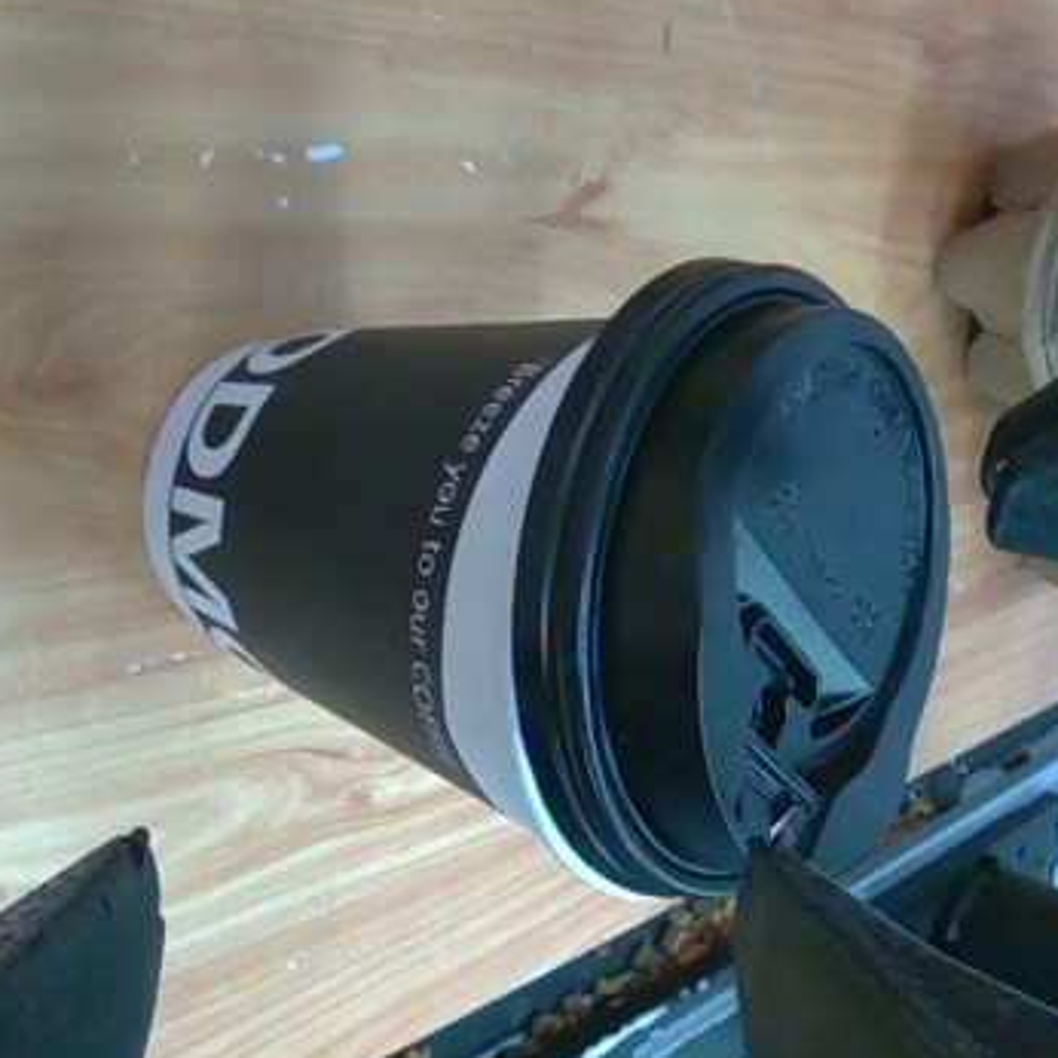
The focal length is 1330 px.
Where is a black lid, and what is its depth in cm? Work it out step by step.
Position in the image: (744, 576)
Edge pixels: (701, 894), (770, 271)
Apparent size = sqrt((770 - 701)**2 + (894 - 271)**2) = 627 px
Actual size ~ 8.2 cm
Depth = focal length * actual size / apparent size = 1330 * 8.2 / 627 = 17.4 cm
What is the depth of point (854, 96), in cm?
36.4
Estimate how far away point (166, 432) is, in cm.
24.0
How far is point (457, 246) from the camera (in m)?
0.280
